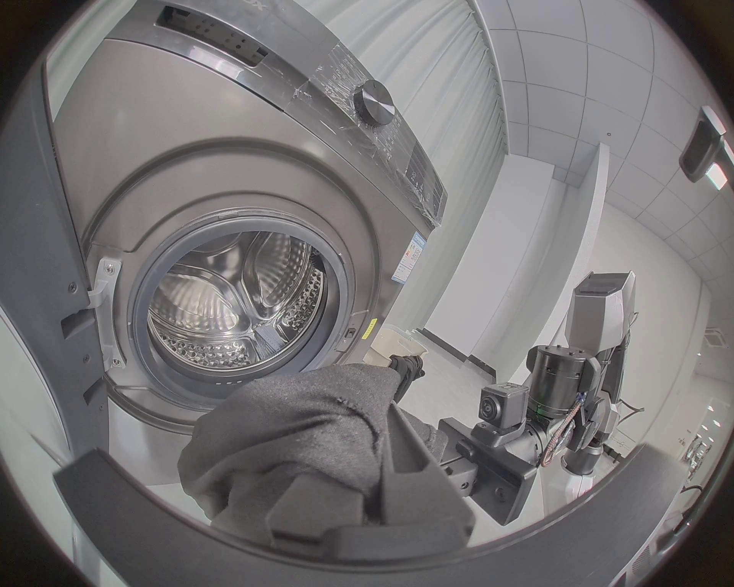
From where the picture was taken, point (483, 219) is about 229.1 centimeters away.
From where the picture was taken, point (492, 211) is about 223.6 centimeters away.
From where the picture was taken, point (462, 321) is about 237.1 centimeters away.
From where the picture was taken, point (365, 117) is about 17.9 centimeters away.
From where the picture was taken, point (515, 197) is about 208.1 centimeters away.
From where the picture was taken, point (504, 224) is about 215.3 centimeters away.
